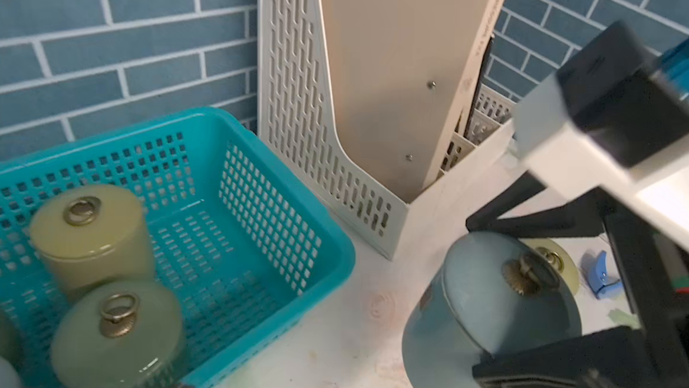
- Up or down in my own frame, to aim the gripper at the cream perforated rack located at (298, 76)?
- down
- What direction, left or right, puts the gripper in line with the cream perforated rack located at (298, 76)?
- left
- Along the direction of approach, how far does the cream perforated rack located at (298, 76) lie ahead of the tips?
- 395 millimeters
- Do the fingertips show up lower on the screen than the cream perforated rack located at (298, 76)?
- yes
